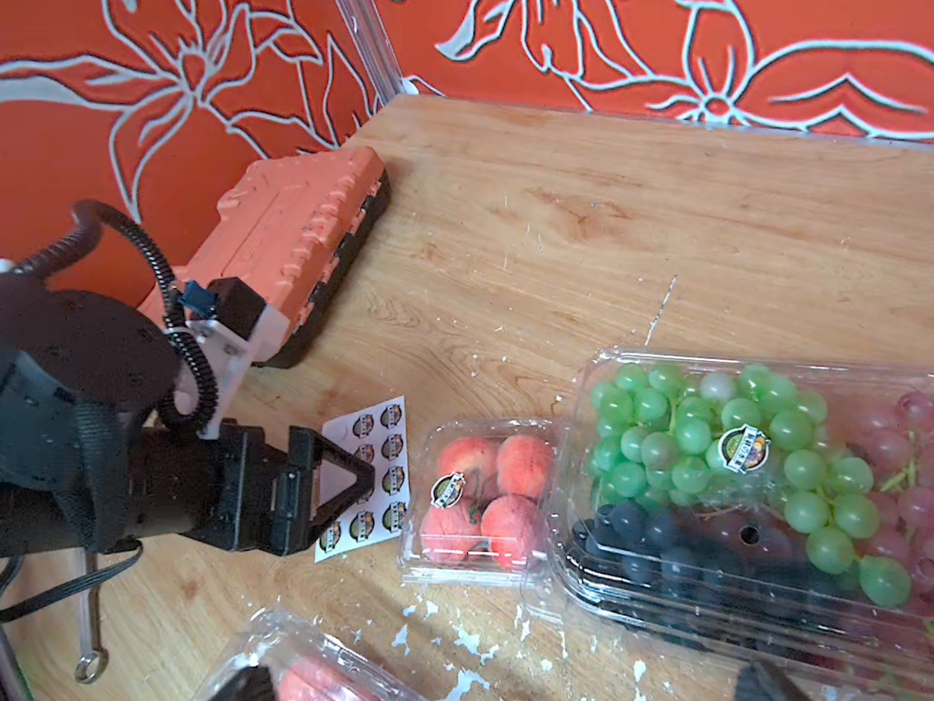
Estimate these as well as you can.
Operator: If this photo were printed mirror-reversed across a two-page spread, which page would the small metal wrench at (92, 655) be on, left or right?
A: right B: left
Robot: A
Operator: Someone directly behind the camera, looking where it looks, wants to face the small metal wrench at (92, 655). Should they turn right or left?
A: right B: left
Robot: B
